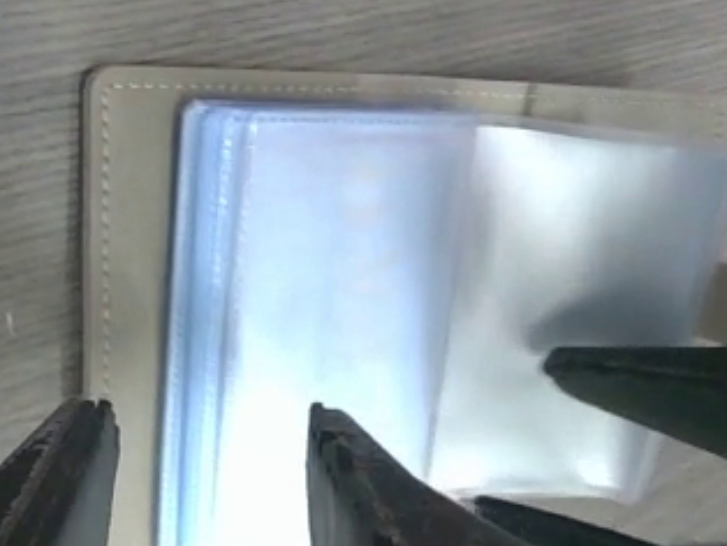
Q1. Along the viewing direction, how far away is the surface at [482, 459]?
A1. That's 224 millimeters.

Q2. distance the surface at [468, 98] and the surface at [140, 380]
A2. It's about 96 millimeters.

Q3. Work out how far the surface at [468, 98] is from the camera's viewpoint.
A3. Approximately 209 millimeters.

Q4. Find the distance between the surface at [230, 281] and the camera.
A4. Close to 170 millimeters.

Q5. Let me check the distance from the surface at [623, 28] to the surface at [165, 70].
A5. It's about 126 millimeters.

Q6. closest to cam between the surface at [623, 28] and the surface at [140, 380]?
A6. It looks like the surface at [140, 380] is nearer.

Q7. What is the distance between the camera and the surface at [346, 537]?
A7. It's about 102 millimeters away.

